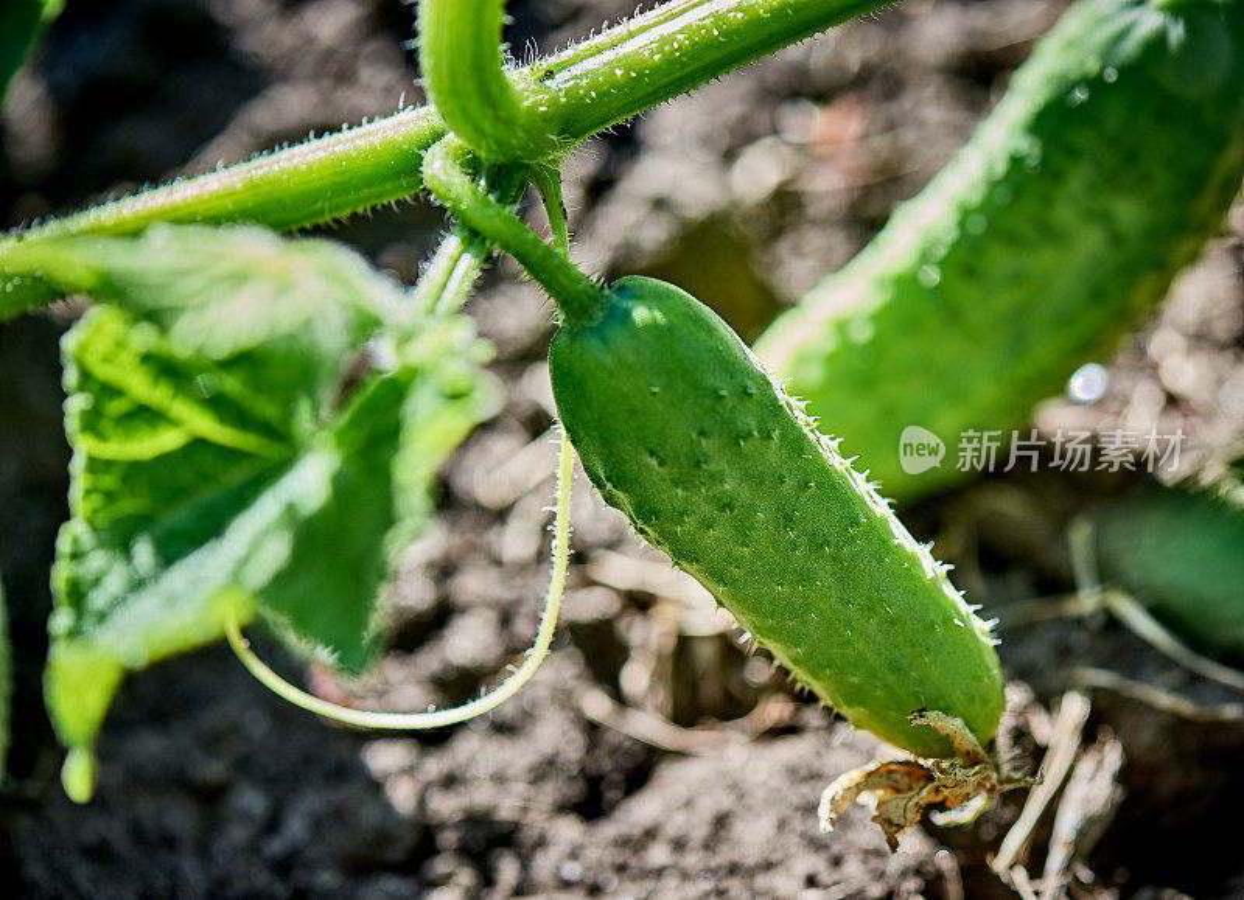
To grasp the cucumber leaf, the gripper must open about 87 millimeters.
Side to side, the width of the dried plant debris @ (922,784) is about 17 millimeters.
The depth at the cucumber leaf is 291 millimeters.
The longest side of the green cucumber @ (768,515) is approximately 82 millimeters.
The green cucumber @ (768,515) appears at a camera distance of 260 millimeters.
